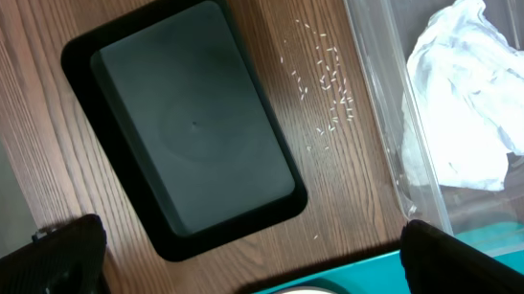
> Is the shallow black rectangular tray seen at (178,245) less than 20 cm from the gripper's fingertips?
No
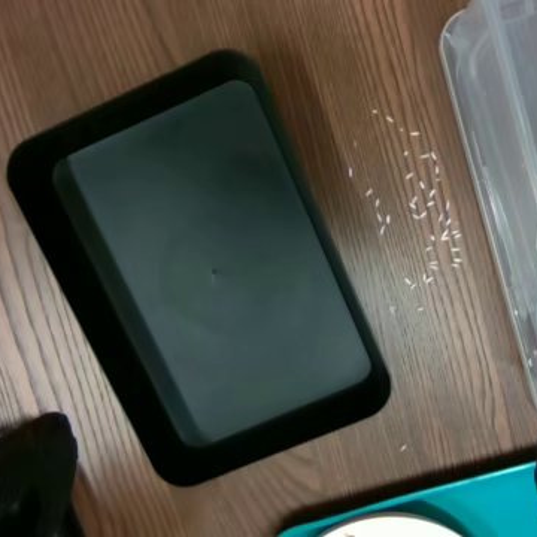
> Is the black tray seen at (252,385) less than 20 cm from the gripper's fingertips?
No
